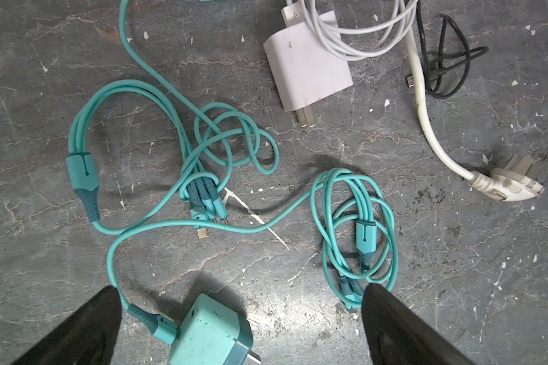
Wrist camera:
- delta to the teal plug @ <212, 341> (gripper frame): 2.0 cm left, 8.6 cm down, 3.4 cm forward
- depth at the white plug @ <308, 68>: 17.2 cm
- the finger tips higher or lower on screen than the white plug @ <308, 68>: lower
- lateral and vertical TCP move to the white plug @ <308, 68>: 4.6 cm right, 6.4 cm up
